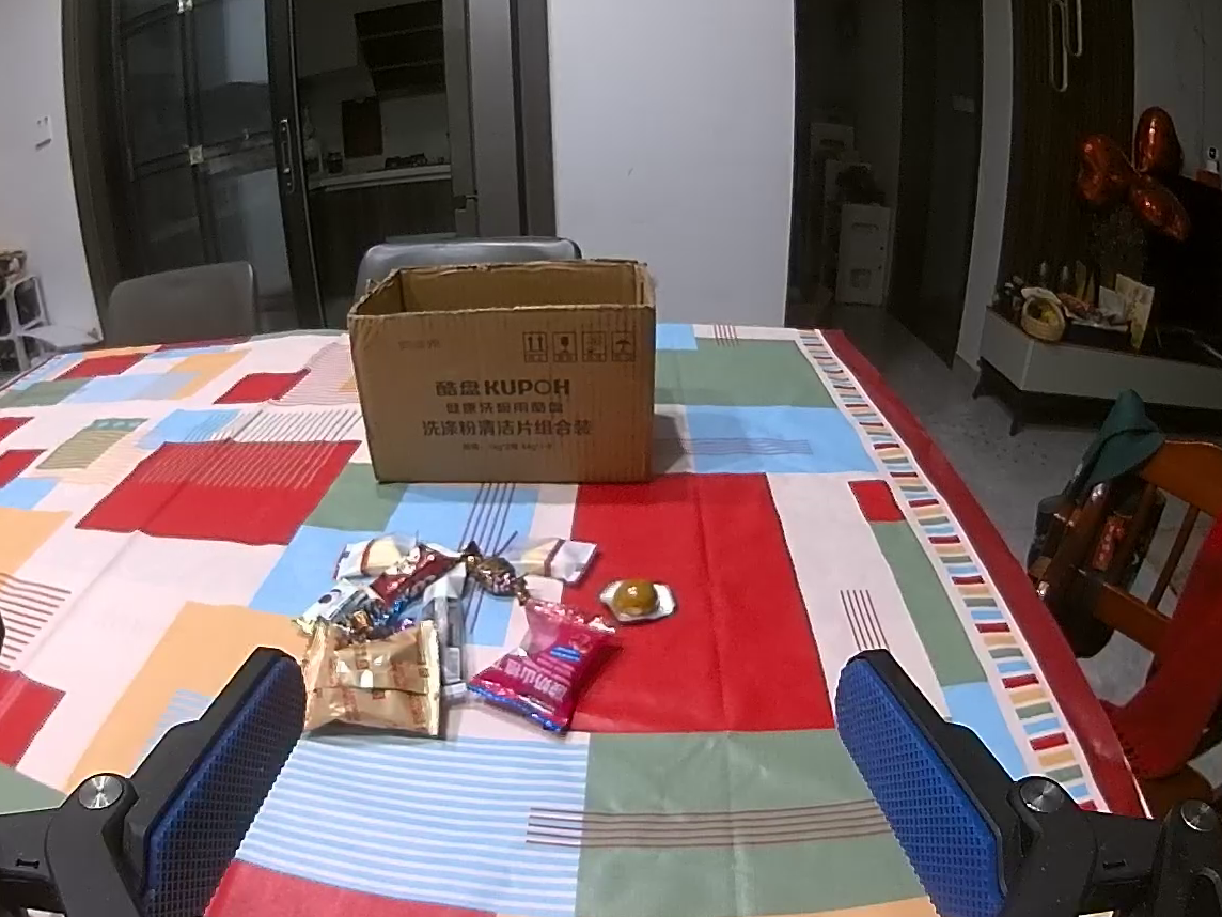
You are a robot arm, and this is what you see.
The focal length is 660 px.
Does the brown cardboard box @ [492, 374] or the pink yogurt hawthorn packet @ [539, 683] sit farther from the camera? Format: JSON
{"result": "brown cardboard box"}
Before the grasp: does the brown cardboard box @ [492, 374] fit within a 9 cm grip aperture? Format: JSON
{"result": false}
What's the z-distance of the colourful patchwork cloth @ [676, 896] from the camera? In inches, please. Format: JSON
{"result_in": 9.3}
